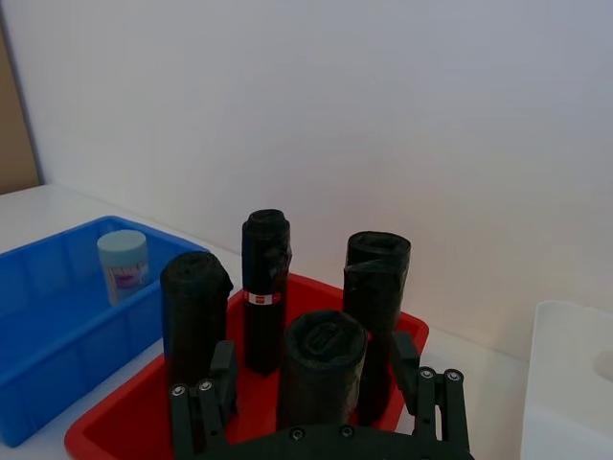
For this image, determine the depth of the point at x=86, y=440.
Approx. 8.7 inches.
Give me the depth of the point at x=152, y=179.
Approx. 23.8 inches.
depth from camera for the point at x=430, y=29
Approx. 13.5 inches.
Is the point at x=56, y=120 nearer to the point the photo was taken from than the point at x=35, y=269? Reply YES or NO.
NO.
depth from camera for the point at x=452, y=26
Approx. 13.1 inches.
Please report the distance between the lens and the point at x=478, y=38.
Approx. 12.9 inches.
What is the distance between the point at x=430, y=29 and the point at x=86, y=440, measured point to point?
Approx. 16.2 inches.
